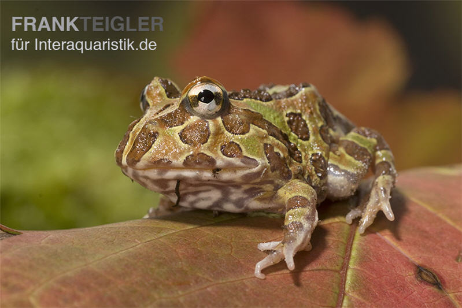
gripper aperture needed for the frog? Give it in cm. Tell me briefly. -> I'd say 2.8 centimetres.
